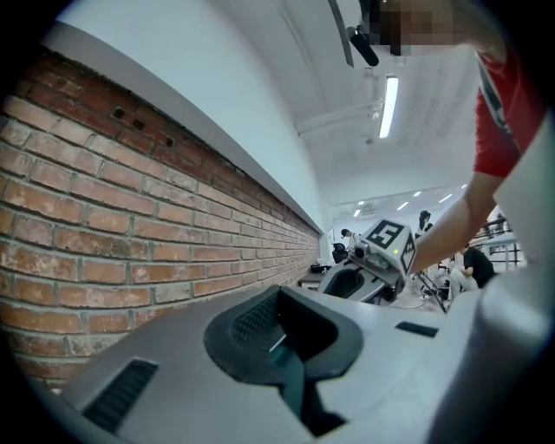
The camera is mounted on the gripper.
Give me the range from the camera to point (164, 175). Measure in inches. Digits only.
12.4
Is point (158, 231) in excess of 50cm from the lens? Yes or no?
No
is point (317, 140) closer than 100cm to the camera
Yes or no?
No
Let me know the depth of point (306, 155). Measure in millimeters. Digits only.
2240
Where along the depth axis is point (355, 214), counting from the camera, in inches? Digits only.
173.6
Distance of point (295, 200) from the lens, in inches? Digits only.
41.4
